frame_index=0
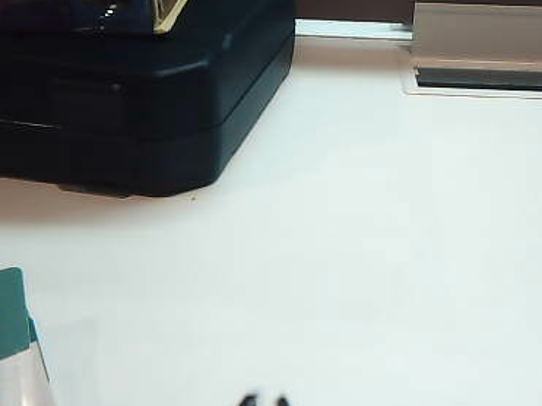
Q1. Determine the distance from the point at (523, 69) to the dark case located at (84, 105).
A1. Around 442mm

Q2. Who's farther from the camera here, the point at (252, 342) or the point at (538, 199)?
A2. The point at (538, 199)

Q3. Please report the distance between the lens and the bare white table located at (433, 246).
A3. Around 396mm

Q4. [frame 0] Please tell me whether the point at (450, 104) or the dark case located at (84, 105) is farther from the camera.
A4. The point at (450, 104)

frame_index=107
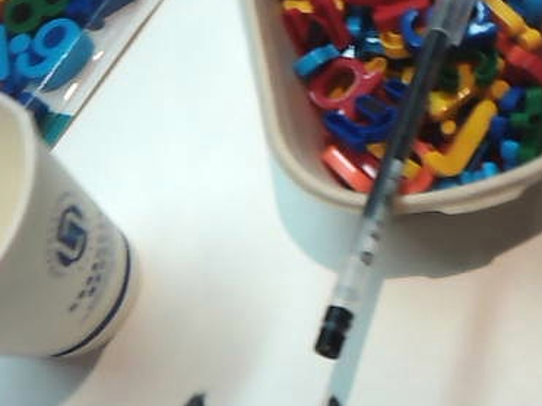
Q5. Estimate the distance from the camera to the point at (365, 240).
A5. Around 174mm

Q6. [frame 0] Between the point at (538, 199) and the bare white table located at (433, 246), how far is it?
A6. Around 97mm

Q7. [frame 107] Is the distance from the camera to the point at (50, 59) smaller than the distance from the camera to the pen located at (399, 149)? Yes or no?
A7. No

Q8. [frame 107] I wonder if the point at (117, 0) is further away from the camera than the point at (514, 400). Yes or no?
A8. Yes

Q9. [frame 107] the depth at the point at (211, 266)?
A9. Around 252mm

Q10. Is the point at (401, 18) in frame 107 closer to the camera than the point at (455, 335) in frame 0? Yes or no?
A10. Yes

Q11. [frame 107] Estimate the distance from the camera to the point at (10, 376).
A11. Around 257mm

